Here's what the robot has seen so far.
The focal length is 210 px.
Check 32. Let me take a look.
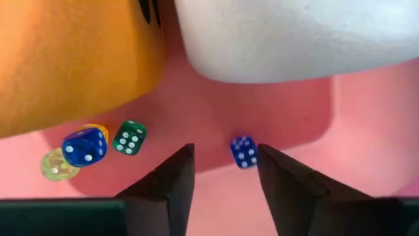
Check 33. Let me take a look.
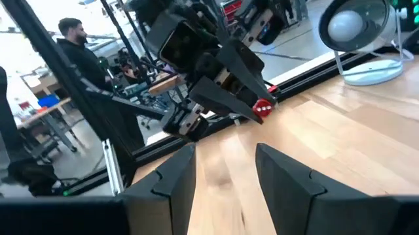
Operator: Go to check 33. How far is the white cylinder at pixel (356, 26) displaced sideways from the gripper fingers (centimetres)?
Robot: 26.4 centimeters to the right
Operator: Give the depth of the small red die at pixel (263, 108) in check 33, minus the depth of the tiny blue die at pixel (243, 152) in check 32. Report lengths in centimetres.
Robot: 5.9 centimeters
